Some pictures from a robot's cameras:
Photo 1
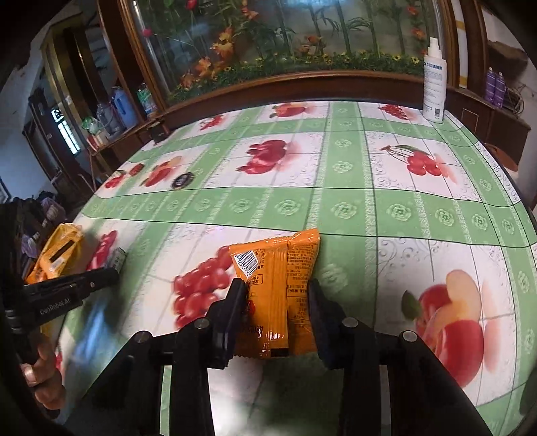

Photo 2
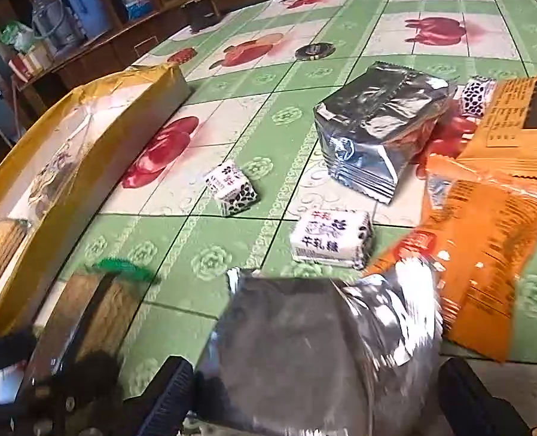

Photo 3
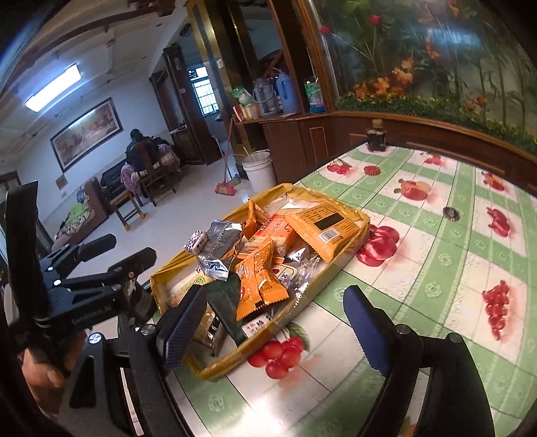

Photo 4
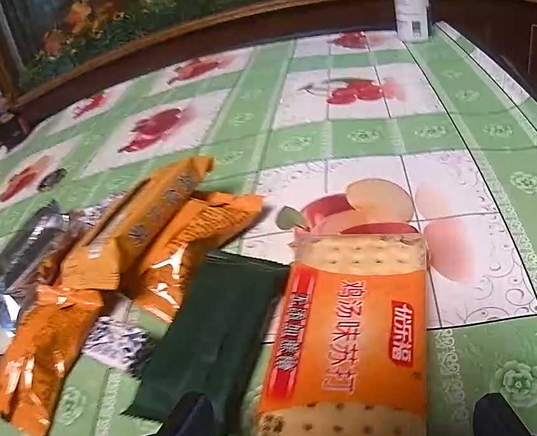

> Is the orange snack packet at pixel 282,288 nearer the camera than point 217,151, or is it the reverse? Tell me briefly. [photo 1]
The orange snack packet at pixel 282,288 sits closer.
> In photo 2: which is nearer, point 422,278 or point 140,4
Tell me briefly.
Point 422,278, I think.
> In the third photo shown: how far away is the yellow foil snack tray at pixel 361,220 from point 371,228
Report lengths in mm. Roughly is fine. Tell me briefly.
Just about 34 millimeters.
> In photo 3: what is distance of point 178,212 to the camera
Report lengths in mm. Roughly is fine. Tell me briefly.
Maybe 2347 millimeters.
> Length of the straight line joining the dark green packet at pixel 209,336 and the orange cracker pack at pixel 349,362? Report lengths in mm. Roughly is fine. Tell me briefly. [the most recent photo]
Just about 64 millimeters.
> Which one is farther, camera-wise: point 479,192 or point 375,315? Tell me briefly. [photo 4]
Point 479,192 is the more distant one.
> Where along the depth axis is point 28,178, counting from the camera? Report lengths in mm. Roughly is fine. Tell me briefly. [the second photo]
Estimated at 361 millimeters.
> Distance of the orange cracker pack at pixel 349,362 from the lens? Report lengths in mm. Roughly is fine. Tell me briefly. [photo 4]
That's 120 millimeters.
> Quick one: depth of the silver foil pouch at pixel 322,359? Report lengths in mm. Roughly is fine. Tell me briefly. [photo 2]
It's 100 millimeters away.
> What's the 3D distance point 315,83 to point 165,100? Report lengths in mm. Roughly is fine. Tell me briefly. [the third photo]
It's about 4138 millimeters.
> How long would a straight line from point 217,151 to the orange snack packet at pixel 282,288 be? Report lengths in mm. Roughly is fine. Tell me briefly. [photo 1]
Looks like 277 millimeters.
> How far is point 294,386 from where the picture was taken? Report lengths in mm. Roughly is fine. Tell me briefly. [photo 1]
Point 294,386 sits about 96 millimeters away.
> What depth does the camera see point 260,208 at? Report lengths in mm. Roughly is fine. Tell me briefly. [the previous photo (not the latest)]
Estimated at 370 millimeters.
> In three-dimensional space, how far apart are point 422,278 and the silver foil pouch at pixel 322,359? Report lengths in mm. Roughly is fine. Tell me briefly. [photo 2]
About 40 millimeters, straight-line.
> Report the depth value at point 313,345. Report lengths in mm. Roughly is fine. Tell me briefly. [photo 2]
The depth is 105 millimeters.
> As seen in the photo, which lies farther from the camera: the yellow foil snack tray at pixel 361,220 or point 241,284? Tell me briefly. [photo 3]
the yellow foil snack tray at pixel 361,220
